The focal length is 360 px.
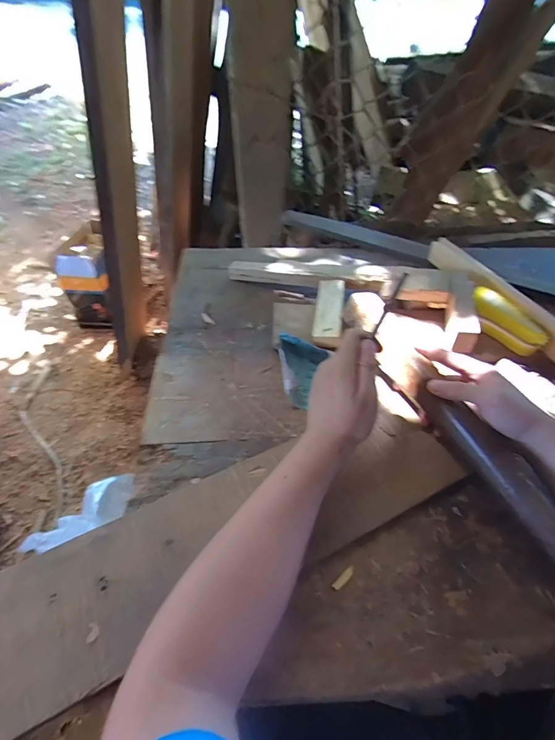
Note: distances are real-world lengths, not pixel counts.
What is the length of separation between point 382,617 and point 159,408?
1.110 ft

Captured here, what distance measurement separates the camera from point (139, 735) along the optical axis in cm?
21.6

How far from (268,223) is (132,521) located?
0.787 m

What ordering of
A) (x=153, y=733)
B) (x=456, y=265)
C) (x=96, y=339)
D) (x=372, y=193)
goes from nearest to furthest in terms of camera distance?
1. (x=153, y=733)
2. (x=456, y=265)
3. (x=96, y=339)
4. (x=372, y=193)

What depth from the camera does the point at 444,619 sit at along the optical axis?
0.333m

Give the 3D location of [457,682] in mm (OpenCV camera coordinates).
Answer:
(152, 263, 305)

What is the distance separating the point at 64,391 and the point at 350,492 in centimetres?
128.5

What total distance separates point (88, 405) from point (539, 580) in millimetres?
1334

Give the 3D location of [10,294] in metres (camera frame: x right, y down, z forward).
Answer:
(-1.219, -0.346, 1.658)

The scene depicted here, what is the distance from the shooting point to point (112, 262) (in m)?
0.999

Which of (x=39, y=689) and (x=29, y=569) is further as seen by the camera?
(x=29, y=569)

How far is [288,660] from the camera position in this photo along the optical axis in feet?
1.019

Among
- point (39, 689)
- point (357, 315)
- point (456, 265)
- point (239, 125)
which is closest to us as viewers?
point (39, 689)

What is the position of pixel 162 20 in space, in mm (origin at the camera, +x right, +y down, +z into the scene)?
(-268, -814, 843)

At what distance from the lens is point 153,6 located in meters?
0.815

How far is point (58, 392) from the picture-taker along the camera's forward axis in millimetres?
1338

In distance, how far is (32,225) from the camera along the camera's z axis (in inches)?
77.08

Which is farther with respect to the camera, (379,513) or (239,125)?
(239,125)

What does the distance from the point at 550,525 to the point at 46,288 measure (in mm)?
1969

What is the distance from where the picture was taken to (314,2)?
143.2 centimetres

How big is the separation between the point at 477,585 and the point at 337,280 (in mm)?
432

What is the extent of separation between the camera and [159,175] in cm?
111.3

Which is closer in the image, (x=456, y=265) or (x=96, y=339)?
(x=456, y=265)
